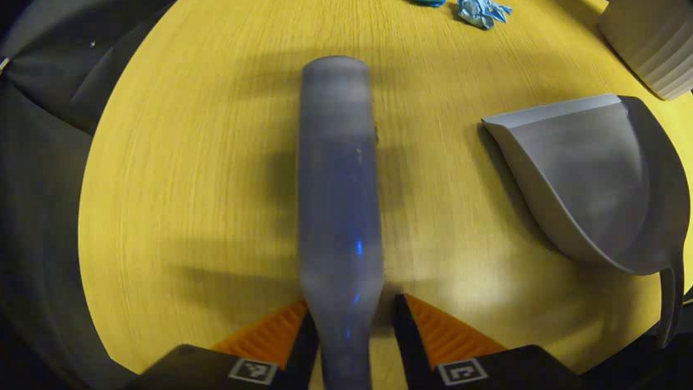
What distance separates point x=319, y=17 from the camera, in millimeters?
191 mm
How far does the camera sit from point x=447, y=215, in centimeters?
15.3 cm
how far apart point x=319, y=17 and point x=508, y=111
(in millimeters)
190 mm
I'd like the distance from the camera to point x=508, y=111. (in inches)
6.4 in
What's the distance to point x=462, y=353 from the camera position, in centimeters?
7.8 cm
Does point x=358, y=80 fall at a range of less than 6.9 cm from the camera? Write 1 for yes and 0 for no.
0
